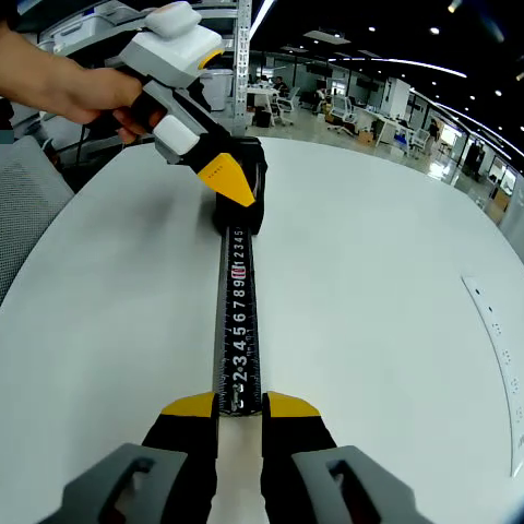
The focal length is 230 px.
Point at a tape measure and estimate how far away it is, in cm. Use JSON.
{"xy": [238, 386], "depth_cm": 11.1}
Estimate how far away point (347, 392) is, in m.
0.125
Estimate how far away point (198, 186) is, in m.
0.270
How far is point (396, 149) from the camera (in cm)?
299.7
